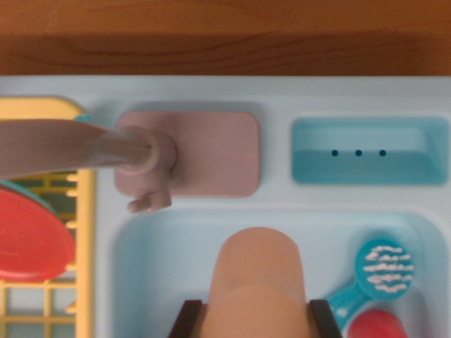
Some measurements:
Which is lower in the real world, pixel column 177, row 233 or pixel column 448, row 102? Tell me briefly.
Pixel column 177, row 233 is lower.
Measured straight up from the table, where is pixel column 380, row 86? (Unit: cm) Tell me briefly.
It's 9.8 cm up.
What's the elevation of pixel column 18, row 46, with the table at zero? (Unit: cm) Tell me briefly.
Its height is 0.0 cm.
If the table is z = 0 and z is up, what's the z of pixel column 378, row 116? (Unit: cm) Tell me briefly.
Its height is 9.5 cm.
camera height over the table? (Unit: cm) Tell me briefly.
The camera is at 39.2 cm.
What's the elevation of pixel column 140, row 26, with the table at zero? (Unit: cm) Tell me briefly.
Its height is 0.0 cm.
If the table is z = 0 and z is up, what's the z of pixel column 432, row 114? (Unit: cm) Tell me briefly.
Its height is 9.6 cm.
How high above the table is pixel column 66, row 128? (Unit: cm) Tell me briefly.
It's 23.2 cm up.
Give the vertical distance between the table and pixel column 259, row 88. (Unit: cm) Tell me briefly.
It's 9.9 cm up.
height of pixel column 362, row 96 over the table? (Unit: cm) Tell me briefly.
Its height is 9.8 cm.
